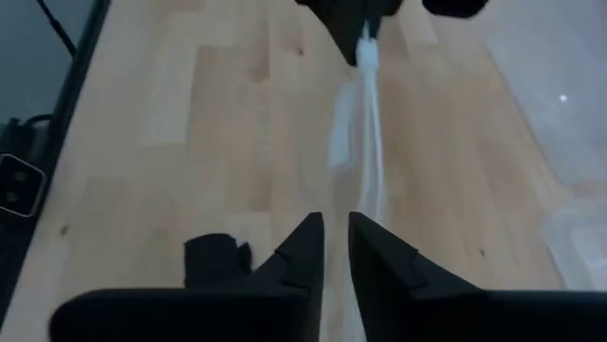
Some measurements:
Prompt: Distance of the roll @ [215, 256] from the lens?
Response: ~226 millimeters

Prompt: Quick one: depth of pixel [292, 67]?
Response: ~357 millimeters

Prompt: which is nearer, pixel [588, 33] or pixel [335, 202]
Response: pixel [335, 202]

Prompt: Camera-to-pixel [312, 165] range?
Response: ~302 millimeters

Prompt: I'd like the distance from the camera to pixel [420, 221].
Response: ~283 millimeters

